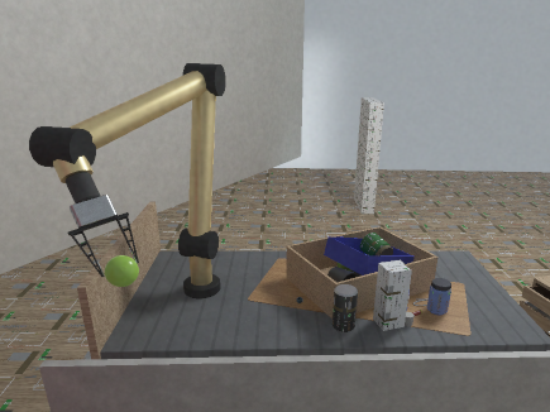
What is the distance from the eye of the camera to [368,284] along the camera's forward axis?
1290mm

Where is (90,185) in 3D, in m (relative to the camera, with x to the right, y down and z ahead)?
(-0.396, -0.042, 1.014)

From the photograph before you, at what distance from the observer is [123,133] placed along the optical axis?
1127 millimetres

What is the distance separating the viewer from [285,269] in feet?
5.184

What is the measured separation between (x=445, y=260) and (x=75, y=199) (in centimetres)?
127.7

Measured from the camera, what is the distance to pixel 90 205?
1.008 m

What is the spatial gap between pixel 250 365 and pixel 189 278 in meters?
0.600

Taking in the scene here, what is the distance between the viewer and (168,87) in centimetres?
123.0

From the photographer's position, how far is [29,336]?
2.427 m

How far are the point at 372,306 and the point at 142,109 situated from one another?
844mm

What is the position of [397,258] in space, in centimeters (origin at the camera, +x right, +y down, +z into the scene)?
(40.1, 17.2, 141.2)

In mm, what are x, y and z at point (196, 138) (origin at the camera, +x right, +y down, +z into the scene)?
(-223, -193, 1341)

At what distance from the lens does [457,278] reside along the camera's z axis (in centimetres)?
151.0

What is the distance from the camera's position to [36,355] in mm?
2273

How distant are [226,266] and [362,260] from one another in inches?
20.43

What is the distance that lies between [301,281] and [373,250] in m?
0.274

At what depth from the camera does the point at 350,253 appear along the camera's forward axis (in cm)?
138.9
